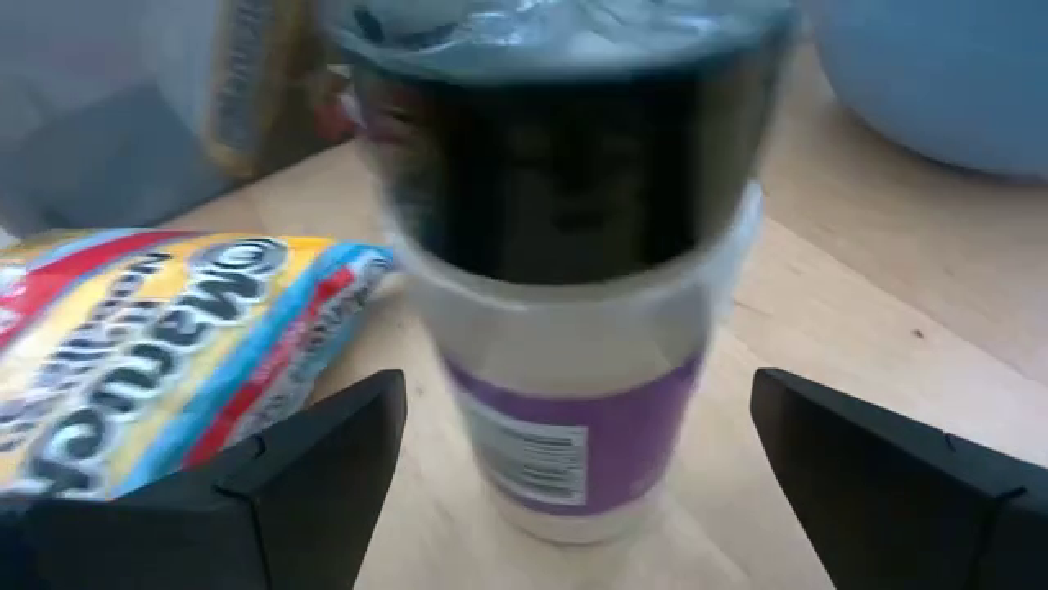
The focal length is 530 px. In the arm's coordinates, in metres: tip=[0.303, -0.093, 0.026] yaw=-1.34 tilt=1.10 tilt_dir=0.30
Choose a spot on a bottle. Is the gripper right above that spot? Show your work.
Bottle: pixel (572, 451)
Where the gripper would land: (584, 455)
Error right in the picture ≈ -0.001 m
Error up in the picture ≈ -0.023 m
Picture right, in the arm's axes = (cos(yaw), sin(yaw)) = (cos(-1.34), sin(-1.34)) = (0.229, -0.973)
Picture up, in the arm's axes = (-sin(yaw), cos(yaw)) = (0.973, 0.229)
Move = error right * picture right + error up * picture up = -0.001 * (0.229, -0.973) + (-0.023) * (0.973, 0.229) = (-0.023, -0.004) m
New position = tip + move = (0.303, -0.093) + (-0.023, -0.004) = (0.280, -0.097) m
Distance to move = sqrt((-0.023)^2 + (-0.004)^2) = 0.023 m
Lined up (within 0.02 m)? 0.023 >= 0.02, so no
